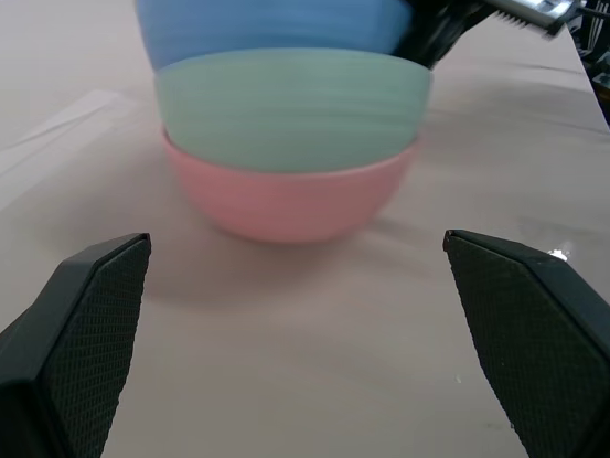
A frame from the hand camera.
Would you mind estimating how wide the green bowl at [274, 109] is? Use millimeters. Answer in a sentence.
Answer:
The green bowl at [274, 109] is approximately 49mm in width.
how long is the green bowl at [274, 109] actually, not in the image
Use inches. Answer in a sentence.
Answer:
The true length of the green bowl at [274, 109], not its pixel size, is 4.8in.
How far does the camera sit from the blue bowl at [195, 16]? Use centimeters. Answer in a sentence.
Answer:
The blue bowl at [195, 16] has a depth from the camera of 17.8cm.
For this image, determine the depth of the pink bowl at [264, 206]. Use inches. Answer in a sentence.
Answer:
Looking through the camera, the pink bowl at [264, 206] is about 7.8in away.
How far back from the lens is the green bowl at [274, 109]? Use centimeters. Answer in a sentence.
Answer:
In this image, the depth of the green bowl at [274, 109] is roughly 17.3cm.
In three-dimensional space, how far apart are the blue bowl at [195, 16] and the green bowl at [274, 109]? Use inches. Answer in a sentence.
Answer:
The estimated distance from the green bowl at [274, 109] to the blue bowl at [195, 16] is 2.0in.
